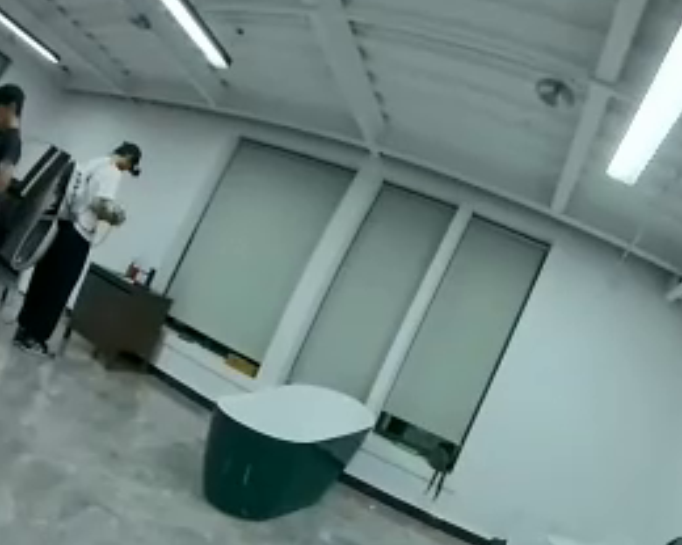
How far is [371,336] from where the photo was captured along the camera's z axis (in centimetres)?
336.7

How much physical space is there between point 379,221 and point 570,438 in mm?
2519

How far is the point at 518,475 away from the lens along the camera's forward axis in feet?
8.135

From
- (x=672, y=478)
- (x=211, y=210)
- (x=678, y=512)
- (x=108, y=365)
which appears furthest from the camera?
(x=211, y=210)

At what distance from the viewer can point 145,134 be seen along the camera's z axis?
495.3 cm

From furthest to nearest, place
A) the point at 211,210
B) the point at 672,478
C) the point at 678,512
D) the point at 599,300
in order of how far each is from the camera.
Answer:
the point at 211,210, the point at 599,300, the point at 672,478, the point at 678,512

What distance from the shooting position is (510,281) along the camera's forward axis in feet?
10.274

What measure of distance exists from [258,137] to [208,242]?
1183mm

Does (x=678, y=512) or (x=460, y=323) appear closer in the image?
(x=678, y=512)

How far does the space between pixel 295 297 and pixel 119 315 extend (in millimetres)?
1544

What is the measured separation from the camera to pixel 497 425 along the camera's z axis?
267.0 centimetres

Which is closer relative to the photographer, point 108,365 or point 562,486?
point 562,486

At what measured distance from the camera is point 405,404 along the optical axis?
10.148 ft

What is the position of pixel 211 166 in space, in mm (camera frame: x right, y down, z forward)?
(-1365, -1121, 4397)

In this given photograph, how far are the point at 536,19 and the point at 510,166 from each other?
1403 mm

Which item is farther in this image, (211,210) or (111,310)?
(211,210)

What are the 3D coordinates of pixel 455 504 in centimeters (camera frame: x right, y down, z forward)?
(79.5, 175.7, 256.5)

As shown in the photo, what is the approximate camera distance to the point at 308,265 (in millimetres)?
3642

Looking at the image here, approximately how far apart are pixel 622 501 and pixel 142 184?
18.679 ft

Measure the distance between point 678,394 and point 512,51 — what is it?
2.747 m

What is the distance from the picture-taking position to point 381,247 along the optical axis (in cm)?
361.2

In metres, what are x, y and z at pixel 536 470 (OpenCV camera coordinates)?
(1.422, 1.469, 2.444)

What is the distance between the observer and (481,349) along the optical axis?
3.019 meters
